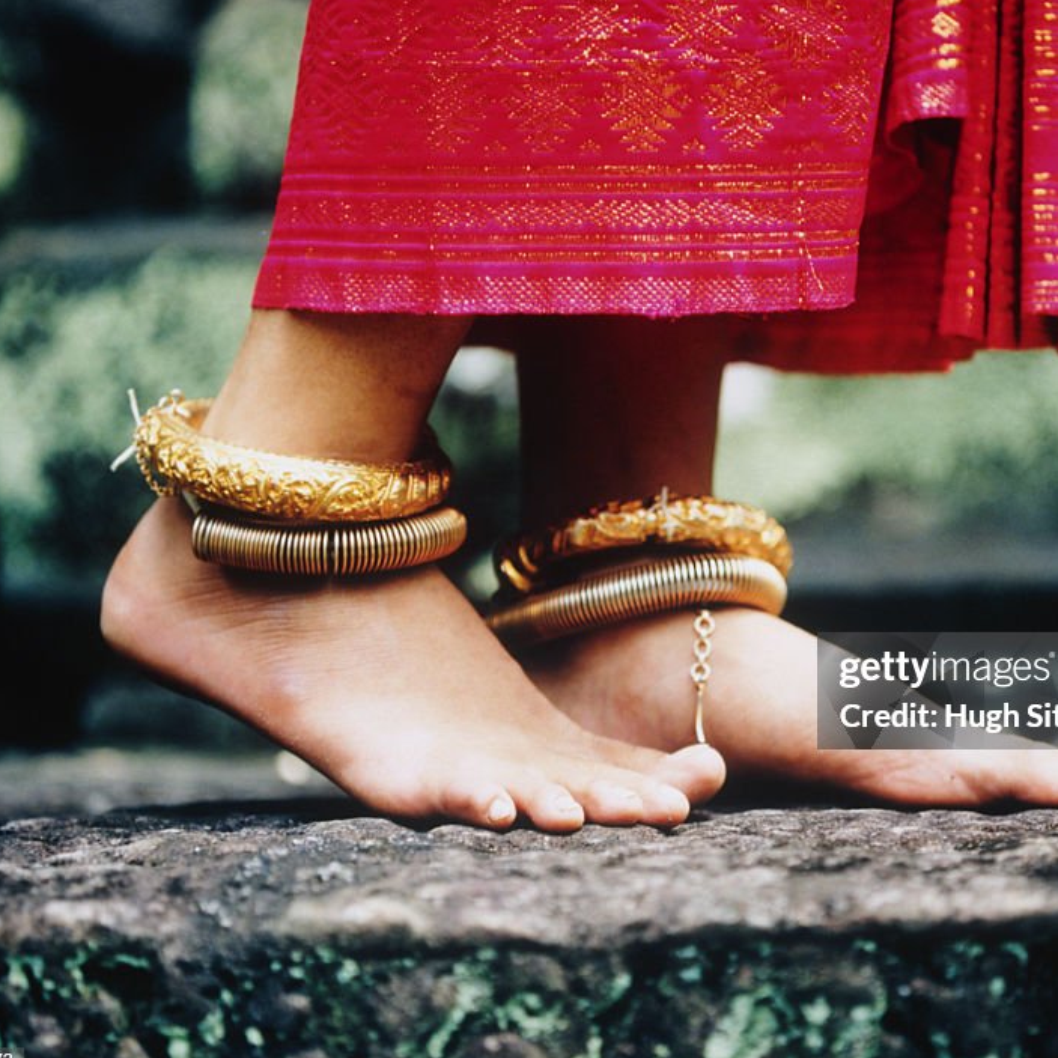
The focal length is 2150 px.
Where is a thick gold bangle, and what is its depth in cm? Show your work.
Position in the image: (280, 474)
Edges: (136, 444), (440, 500)
Size in pixels = sqrt((440 - 136)**2 + (500 - 444)**2) = 309 px
Physical size ~ 10.8 cm
Distance from the camera = focal length * physical size / size in pixels = 2150 * 10.8 / 309 = 75.1 cm
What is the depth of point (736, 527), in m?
0.812
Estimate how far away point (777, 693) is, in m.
0.771
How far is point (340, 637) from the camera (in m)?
0.756
